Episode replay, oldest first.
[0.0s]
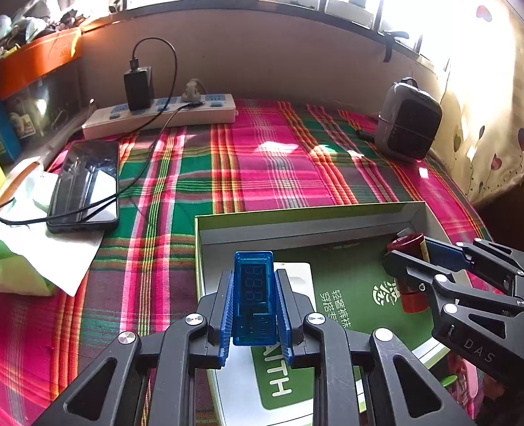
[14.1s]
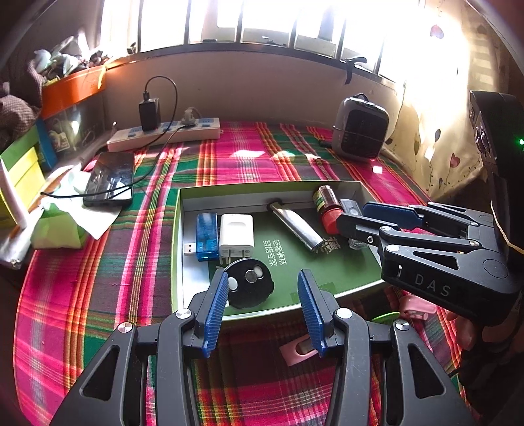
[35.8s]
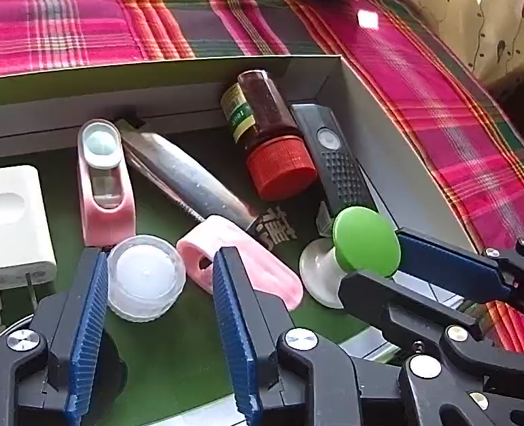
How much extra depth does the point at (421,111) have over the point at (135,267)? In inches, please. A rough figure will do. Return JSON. {"value_in": 7}
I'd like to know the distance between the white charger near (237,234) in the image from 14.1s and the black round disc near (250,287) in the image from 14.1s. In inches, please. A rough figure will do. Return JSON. {"value_in": 2}
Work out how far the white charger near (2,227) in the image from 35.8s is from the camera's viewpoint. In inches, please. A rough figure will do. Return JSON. {"value_in": 5}
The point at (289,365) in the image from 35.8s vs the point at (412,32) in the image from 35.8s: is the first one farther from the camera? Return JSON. {"value": false}
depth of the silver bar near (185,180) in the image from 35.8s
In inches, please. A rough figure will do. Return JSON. {"value_in": 7}
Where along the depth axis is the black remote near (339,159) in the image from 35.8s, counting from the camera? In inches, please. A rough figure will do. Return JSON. {"value_in": 8}
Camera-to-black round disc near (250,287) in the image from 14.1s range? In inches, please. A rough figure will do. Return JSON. {"value_in": 6}
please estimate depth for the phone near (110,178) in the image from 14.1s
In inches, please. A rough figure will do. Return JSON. {"value_in": 9}
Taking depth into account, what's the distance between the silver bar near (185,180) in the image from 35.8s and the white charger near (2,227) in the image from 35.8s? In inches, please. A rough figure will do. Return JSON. {"value_in": 3}
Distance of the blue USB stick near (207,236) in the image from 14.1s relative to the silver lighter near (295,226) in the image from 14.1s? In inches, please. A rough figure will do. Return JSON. {"value_in": 4}
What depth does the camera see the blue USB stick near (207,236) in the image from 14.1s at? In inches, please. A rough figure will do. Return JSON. {"value_in": 7}
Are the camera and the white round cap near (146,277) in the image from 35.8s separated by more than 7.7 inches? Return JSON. {"value": false}
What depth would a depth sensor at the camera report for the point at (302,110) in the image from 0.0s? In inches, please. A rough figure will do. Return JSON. {"value_in": 16}
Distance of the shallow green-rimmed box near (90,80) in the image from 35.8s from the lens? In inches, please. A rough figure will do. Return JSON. {"value_in": 6}
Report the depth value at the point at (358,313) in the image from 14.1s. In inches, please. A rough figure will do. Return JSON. {"value_in": 6}
